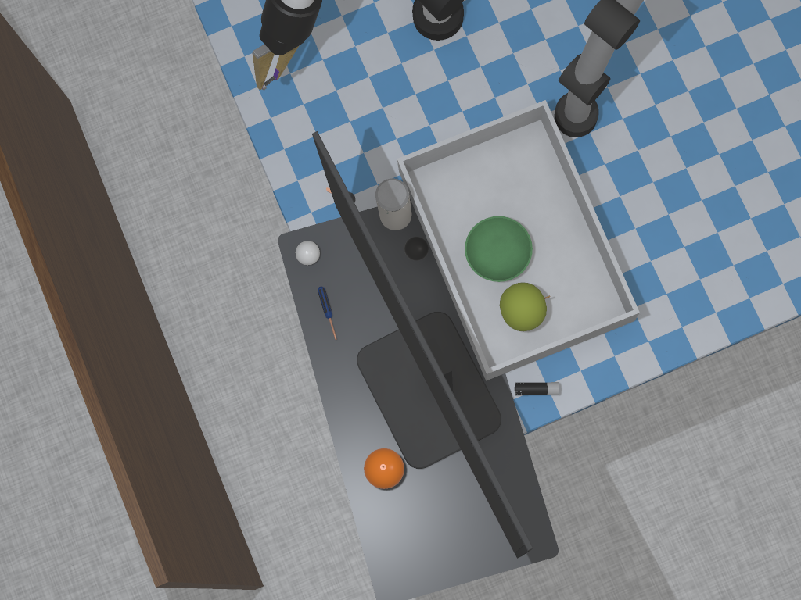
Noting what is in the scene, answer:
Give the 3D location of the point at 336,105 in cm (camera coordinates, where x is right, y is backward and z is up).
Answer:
(-10.7, -250.4, 32.9)

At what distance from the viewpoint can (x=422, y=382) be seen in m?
2.40

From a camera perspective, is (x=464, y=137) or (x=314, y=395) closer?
(x=464, y=137)

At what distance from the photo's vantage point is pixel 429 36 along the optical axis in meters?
2.50

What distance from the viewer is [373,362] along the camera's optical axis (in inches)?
94.69

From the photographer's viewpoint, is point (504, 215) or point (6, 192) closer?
point (6, 192)

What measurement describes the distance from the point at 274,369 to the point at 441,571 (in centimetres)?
103.1

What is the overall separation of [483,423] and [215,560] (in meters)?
0.62

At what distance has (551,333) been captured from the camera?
2409 mm

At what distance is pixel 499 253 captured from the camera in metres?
2.44

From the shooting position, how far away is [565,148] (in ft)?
7.86

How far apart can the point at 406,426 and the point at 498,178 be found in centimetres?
44.0

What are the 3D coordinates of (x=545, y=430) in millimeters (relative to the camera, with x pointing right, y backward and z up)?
(315, -3228, -283)

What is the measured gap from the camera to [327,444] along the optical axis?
3242 millimetres

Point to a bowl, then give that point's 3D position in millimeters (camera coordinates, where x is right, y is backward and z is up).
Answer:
[498,248], at (161, -2436, 84)

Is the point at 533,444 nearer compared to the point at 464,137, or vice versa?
the point at 464,137

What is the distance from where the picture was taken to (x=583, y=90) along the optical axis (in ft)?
7.48

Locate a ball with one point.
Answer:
(416, 248)

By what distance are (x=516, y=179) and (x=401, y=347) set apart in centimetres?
34.0
